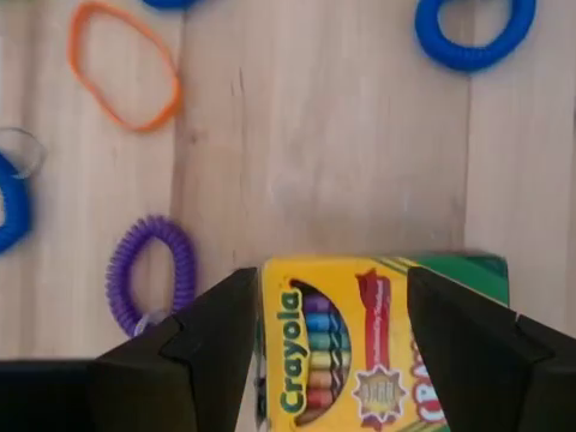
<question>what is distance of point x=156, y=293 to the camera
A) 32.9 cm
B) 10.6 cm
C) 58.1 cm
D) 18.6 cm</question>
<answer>D) 18.6 cm</answer>
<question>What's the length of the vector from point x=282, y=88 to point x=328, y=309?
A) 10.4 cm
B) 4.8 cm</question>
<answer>A) 10.4 cm</answer>
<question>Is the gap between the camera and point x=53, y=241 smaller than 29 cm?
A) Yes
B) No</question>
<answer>A) Yes</answer>
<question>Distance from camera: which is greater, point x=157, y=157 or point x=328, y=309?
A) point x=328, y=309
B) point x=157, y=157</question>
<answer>B) point x=157, y=157</answer>
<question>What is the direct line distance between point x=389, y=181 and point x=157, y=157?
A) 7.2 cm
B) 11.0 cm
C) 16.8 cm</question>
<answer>B) 11.0 cm</answer>
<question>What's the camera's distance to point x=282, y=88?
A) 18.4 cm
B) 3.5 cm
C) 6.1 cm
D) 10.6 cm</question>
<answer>A) 18.4 cm</answer>
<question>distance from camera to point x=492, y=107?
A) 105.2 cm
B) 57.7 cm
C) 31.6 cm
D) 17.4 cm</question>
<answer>D) 17.4 cm</answer>
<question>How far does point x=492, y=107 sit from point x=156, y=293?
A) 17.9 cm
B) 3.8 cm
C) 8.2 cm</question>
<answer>A) 17.9 cm</answer>
